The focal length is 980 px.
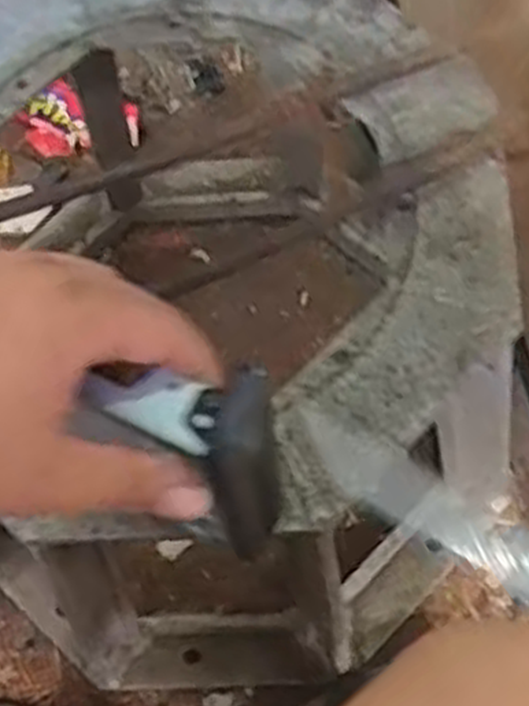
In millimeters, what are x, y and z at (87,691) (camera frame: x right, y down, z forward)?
(-155, 295, 826)

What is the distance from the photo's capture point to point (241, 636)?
805 millimetres

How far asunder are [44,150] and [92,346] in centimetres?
76.5

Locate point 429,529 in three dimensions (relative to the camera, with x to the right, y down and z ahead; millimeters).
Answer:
(142, 153, 834)

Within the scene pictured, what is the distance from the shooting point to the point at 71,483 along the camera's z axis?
0.299 meters

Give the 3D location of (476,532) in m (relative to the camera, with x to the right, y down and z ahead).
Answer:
(0.184, 0.157, 0.843)

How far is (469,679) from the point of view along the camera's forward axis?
1.169 feet

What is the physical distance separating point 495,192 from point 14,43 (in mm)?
318

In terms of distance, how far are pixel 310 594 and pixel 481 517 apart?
0.534ft

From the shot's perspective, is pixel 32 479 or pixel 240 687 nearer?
pixel 32 479

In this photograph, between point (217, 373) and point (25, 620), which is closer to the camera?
point (217, 373)

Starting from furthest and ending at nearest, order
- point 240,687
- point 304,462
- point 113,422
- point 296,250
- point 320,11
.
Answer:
point 296,250 > point 240,687 > point 320,11 > point 304,462 > point 113,422

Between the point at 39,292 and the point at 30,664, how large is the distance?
0.616 meters

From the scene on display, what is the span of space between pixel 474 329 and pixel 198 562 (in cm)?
40.6

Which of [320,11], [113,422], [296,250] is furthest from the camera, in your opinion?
[296,250]

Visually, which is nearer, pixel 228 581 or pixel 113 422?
pixel 113 422

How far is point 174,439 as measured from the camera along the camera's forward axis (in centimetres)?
33.6

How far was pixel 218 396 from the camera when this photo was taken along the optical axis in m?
0.337

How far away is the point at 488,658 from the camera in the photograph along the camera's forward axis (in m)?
0.358

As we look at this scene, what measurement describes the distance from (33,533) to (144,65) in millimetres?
674

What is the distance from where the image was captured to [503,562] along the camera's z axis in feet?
2.793

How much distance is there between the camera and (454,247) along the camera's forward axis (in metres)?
0.572

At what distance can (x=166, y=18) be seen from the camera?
2.111 ft
